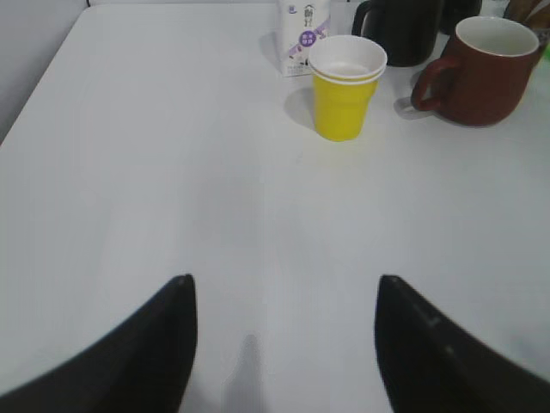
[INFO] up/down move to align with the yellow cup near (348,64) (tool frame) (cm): 4 up
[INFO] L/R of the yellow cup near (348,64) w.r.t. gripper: right
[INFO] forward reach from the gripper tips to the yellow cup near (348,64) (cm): 34
